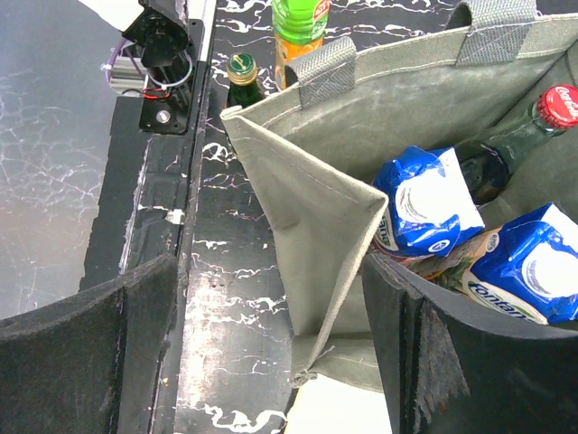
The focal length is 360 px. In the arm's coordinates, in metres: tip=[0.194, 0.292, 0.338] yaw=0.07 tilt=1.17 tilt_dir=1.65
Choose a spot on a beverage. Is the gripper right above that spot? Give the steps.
Beverage: pixel (490, 155)
Spot straight below the gripper: (277, 305)
Error right in the image ~ 0.166 m
Error up in the image ~ 0.099 m
Image right, in the arm's axes = (cos(yaw), sin(yaw)) = (cos(0.07), sin(0.07)) = (0.998, 0.070)
Image up, in the arm's axes = (-sin(yaw), cos(yaw)) = (-0.070, 0.998)
Move = error right * image right + error up * image up = 0.166 * (0.998, 0.070) + 0.099 * (-0.070, 0.998) = (0.159, 0.110) m
Goal = tip + move = (0.194, 0.292) + (0.159, 0.110) = (0.353, 0.402) m
Distance to move = sqrt(0.159**2 + 0.110**2) = 0.193 m
Lined up (within 0.02 m)? 0.193 >= 0.02, so no
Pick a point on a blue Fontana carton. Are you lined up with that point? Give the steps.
Blue Fontana carton: pixel (432, 216)
Spot straight below the gripper: (277, 305)
Error right in the image ~ 0.105 m
Error up in the image ~ 0.043 m
Image right, in the arm's axes = (cos(yaw), sin(yaw)) = (cos(0.07), sin(0.07)) = (0.998, 0.070)
Image up, in the arm's axes = (-sin(yaw), cos(yaw)) = (-0.070, 0.998)
Move = error right * image right + error up * image up = 0.105 * (0.998, 0.070) + 0.043 * (-0.070, 0.998) = (0.102, 0.050) m
Goal = tip + move = (0.194, 0.292) + (0.102, 0.050) = (0.296, 0.342) m
Distance to move = sqrt(0.102**2 + 0.050**2) = 0.114 m
Lined up (within 0.02 m)? 0.114 >= 0.02, so no
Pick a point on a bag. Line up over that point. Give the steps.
Bag: pixel (392, 106)
Spot straight below the gripper: (277, 305)
Error right in the image ~ 0.087 m
Error up in the image ~ 0.132 m
Image right, in the arm's axes = (cos(yaw), sin(yaw)) = (cos(0.07), sin(0.07)) = (0.998, 0.070)
Image up, in the arm's axes = (-sin(yaw), cos(yaw)) = (-0.070, 0.998)
Move = error right * image right + error up * image up = 0.087 * (0.998, 0.070) + 0.132 * (-0.070, 0.998) = (0.078, 0.138) m
Goal = tip + move = (0.194, 0.292) + (0.078, 0.138) = (0.272, 0.430) m
Distance to move = sqrt(0.078**2 + 0.138**2) = 0.159 m
Lined up already (within 0.02 m)? 0.159 >= 0.02, so no
